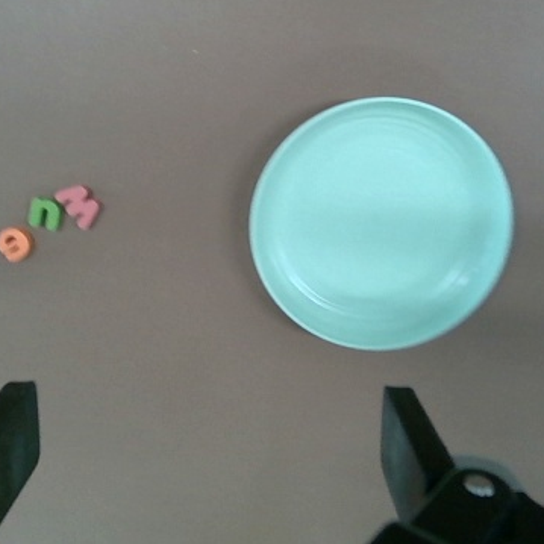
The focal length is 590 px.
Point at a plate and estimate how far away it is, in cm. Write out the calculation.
Pixel: (382, 205)
Edges: (250, 223), (511, 223)
Size in the image = 511 − 250 = 261 px
Actual size ≈ 19.8 cm
Distance from the camera = focal length × actual size ÷ size in the image = 590 × 19.8 ÷ 261 = 44.8 cm
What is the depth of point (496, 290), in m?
0.478
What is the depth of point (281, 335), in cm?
49.1
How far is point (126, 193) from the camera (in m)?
0.472
